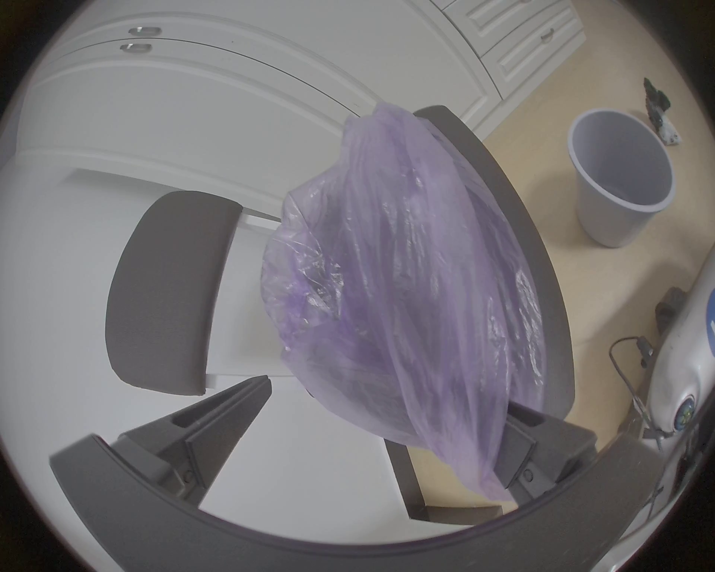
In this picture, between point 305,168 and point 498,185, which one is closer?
point 498,185

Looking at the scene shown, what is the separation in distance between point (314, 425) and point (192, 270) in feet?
1.620

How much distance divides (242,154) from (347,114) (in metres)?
0.299

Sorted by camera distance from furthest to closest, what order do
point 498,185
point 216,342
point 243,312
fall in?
point 243,312 → point 216,342 → point 498,185

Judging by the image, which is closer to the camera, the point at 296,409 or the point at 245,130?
the point at 245,130

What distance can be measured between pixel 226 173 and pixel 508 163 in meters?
0.860

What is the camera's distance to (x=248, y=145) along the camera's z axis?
1.295 ft

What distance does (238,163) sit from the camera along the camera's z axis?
0.423 metres

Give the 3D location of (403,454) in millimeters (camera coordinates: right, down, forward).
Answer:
(169, 604, 549)

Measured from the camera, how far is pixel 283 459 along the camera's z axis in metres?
0.362

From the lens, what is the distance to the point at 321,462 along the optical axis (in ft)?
1.316

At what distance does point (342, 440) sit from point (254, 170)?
823 mm

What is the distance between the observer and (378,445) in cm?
53.2

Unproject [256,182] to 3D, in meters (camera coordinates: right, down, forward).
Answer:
(-0.295, -0.307, 0.486)

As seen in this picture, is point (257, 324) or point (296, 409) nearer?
point (296, 409)

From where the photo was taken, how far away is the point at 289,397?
49.0 cm

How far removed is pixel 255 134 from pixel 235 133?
0.175 ft

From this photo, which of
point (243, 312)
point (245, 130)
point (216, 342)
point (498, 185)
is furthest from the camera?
point (243, 312)

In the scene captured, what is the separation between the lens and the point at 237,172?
1.447ft

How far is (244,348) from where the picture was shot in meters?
0.502

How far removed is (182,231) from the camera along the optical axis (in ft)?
0.890

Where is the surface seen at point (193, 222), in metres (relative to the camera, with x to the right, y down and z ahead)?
(-0.313, -0.124, 0.288)

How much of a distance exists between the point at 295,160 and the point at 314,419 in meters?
0.739
